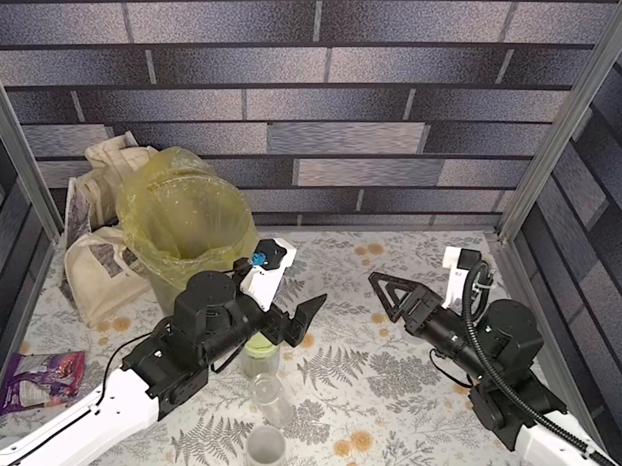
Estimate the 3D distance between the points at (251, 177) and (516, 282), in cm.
70.2
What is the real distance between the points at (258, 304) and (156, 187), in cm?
43.0
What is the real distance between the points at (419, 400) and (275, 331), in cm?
45.8
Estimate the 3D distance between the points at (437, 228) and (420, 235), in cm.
8.6
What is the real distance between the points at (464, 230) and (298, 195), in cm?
45.0
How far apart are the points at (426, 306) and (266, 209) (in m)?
0.660
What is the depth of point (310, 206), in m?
1.227
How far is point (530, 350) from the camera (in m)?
0.549
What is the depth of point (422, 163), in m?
1.135
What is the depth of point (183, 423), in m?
0.910
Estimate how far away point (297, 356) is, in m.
1.000
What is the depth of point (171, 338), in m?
0.580
